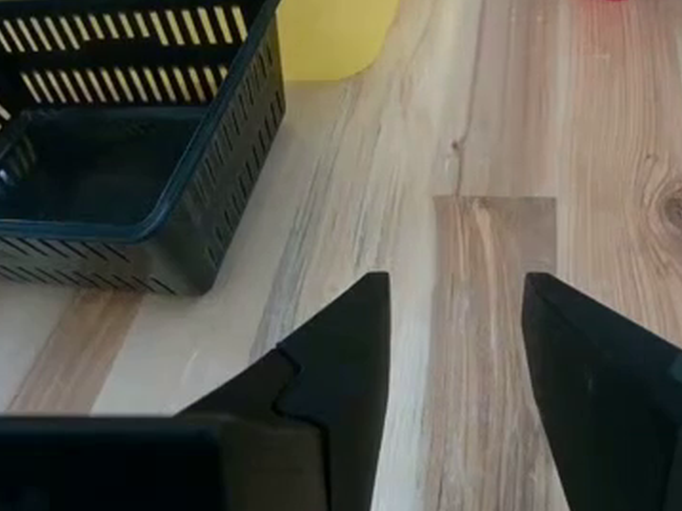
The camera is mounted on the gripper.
Which side should I shove the black basket at (x=39, y=151) from, left or right, so it slides out of the frame across the closer side edge?
Right.

Suppose two grippers wait at opposite side edges of the image. Which one, right or left, has the longer reach to the black basket at (x=39, y=151)?
Right.

